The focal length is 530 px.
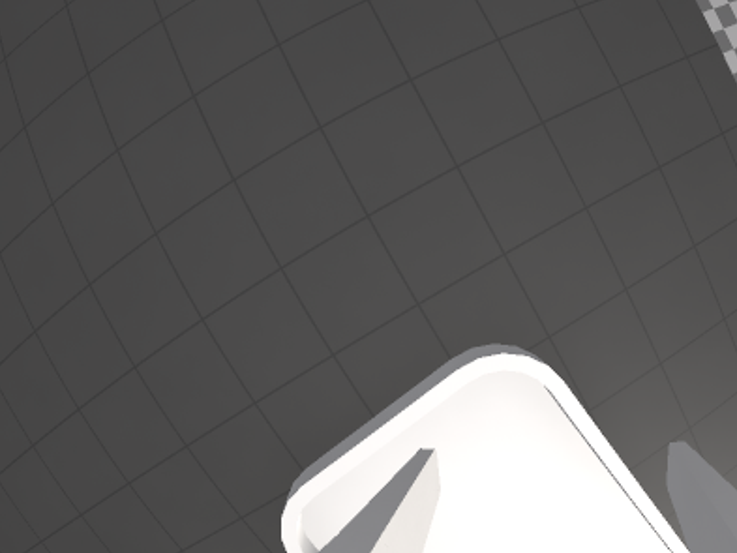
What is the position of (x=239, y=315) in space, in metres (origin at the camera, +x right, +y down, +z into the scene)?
(-0.053, 0.015, 0.212)

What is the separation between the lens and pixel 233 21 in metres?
0.20

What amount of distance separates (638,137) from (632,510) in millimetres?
175

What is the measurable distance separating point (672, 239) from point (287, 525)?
20.4 centimetres

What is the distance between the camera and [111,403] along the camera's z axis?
0.22 meters

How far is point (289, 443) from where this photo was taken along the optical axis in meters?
0.22

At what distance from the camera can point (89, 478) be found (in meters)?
0.22

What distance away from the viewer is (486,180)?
204 mm

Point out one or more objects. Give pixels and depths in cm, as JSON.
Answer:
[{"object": "tray", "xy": [511, 535], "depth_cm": 21.5}]

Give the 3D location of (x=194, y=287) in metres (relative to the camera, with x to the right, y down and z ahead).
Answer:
(-0.072, 0.004, 0.212)

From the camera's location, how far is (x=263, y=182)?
0.21 m

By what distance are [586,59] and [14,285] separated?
0.892ft

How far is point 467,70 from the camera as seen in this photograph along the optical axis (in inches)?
7.88

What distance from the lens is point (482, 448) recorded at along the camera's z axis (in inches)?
8.32

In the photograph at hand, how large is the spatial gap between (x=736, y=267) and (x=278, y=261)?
202 millimetres
